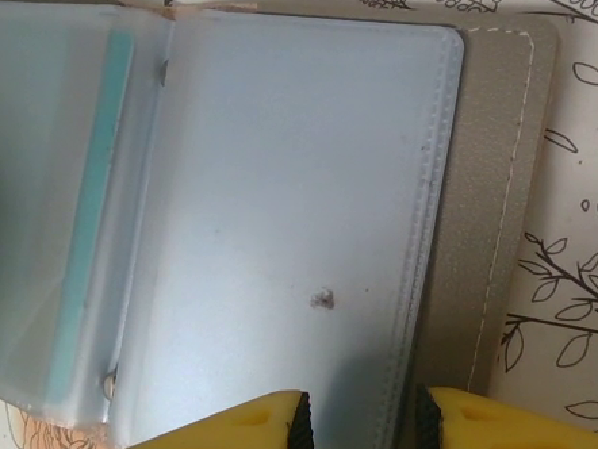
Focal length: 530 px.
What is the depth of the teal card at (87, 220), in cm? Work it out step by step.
Real span ≈ 8.5 cm
Edges: (54, 402), (122, 31)
Span in the image = √((122 - 54)² + (402 - 31)²) = 377 px
Depth = focal length · real span / span in the image = 530 · 8.5 / 377 = 11.9 cm
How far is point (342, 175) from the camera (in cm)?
9.8
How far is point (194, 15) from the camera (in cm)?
11.3
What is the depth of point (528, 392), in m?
0.091
